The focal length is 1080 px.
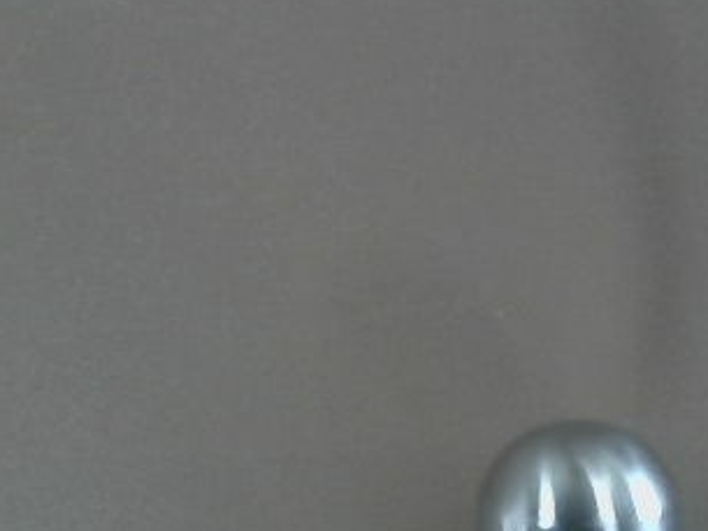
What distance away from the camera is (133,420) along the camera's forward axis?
0.166 m

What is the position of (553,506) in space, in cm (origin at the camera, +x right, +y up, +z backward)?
(2.8, -3.5, -15.1)

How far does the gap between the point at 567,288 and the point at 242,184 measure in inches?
1.95

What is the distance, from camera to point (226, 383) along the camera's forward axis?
0.163 m

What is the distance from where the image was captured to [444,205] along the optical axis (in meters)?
0.156

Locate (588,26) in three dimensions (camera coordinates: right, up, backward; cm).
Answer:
(3.3, 3.4, -15.1)

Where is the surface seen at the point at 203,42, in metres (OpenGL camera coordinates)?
(-0.021, 0.031, -0.159)

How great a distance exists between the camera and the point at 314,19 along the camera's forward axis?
0.157 metres

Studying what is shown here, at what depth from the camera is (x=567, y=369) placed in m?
0.156

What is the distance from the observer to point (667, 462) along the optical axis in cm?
15.5

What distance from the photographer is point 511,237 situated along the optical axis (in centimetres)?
15.5

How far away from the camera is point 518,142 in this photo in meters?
0.154

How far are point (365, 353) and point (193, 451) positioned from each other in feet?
0.098

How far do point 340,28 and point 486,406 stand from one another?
5.8 centimetres

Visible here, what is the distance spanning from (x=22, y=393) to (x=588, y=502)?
0.085m

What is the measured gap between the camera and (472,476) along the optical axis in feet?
0.522

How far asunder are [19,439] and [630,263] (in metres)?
0.095

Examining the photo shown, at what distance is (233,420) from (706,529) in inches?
2.87
